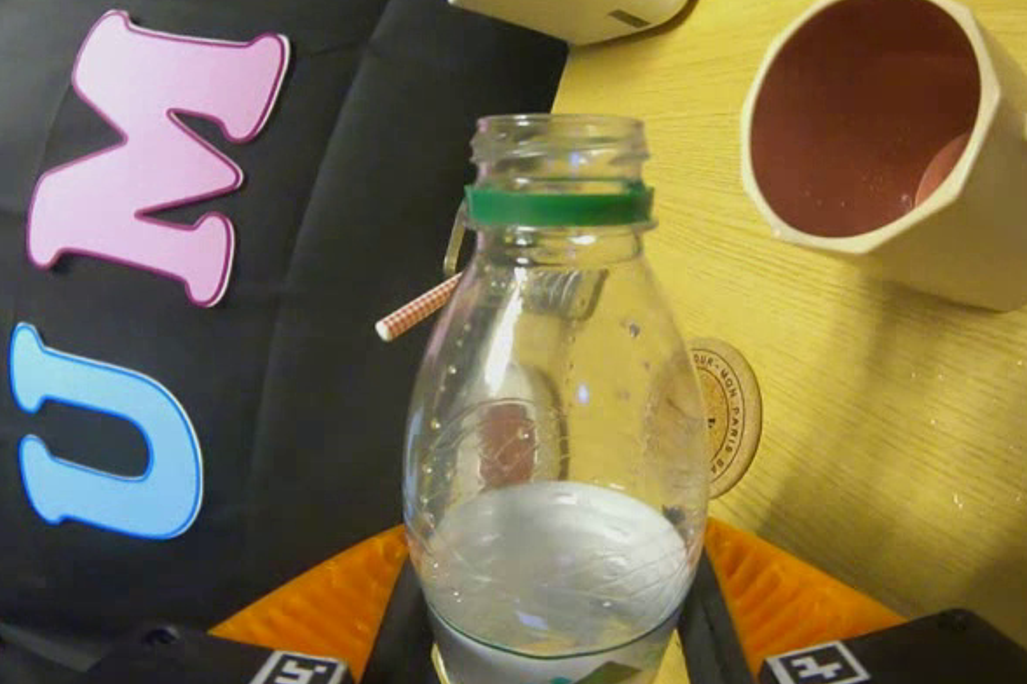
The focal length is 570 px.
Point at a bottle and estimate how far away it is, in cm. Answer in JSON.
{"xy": [558, 470], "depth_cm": 8.8}
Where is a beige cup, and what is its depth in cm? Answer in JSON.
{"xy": [907, 147], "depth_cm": 17.5}
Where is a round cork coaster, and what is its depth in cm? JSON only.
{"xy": [722, 369], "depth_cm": 28.5}
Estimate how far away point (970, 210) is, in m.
0.101
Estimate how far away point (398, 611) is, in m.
0.095
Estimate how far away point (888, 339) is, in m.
0.202
